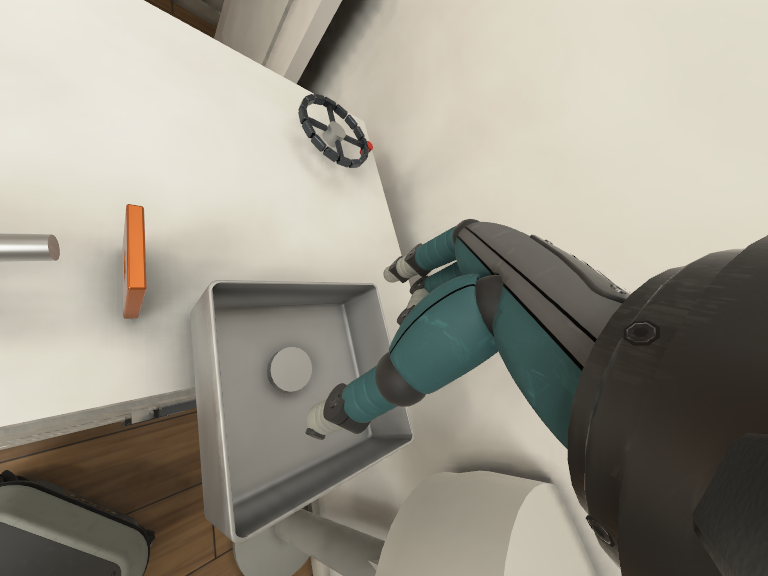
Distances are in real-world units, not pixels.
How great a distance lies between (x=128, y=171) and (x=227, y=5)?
1845mm

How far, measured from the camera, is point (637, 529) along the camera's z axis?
0.033m

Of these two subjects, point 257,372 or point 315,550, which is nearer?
point 257,372

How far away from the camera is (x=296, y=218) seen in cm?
47.7

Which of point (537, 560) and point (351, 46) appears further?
point (351, 46)

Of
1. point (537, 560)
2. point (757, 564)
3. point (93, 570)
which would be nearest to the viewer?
point (757, 564)

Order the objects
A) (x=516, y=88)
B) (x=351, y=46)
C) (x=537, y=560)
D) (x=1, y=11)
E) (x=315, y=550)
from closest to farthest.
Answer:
(x=1, y=11), (x=537, y=560), (x=516, y=88), (x=315, y=550), (x=351, y=46)

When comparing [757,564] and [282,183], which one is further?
[282,183]

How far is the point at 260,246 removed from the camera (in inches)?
16.32

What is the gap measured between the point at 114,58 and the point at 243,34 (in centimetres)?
126.1

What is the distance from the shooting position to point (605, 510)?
39 mm

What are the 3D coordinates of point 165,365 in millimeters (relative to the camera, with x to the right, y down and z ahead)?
(-229, 81, 295)

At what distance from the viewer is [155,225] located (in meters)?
0.334

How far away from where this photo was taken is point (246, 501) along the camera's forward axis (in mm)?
293

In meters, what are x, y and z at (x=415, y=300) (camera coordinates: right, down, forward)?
(0.016, 0.006, 0.142)

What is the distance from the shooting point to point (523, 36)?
58.7 cm

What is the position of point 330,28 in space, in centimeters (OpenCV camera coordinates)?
(-20.8, -101.1, 109.7)

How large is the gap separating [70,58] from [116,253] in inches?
10.03

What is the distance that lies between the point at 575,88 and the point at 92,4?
75.7 centimetres

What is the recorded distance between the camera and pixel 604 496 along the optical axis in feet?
0.128

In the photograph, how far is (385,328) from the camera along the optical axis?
0.402 metres

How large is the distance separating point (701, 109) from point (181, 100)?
0.760m

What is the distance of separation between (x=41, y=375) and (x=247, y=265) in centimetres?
21.1
